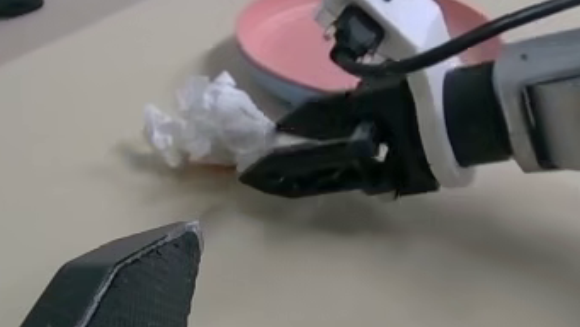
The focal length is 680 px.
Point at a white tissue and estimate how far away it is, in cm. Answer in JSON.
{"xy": [215, 128], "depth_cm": 36.1}
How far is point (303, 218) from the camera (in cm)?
34.8
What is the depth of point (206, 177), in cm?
37.1
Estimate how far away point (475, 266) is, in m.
0.33
